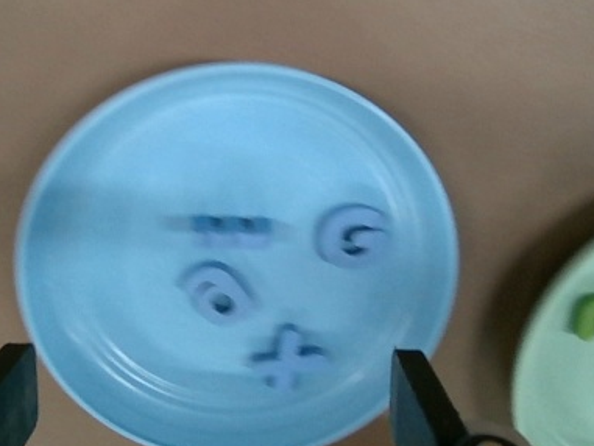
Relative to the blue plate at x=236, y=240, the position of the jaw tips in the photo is lower.
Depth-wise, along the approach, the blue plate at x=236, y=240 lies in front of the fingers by 12.5 cm.
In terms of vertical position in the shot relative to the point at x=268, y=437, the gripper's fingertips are further up.
